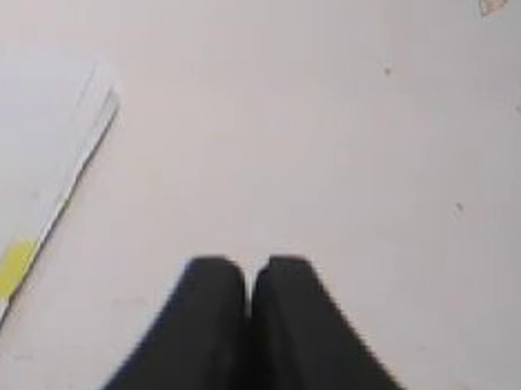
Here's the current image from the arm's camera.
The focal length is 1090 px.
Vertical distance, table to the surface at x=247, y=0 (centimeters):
0.0
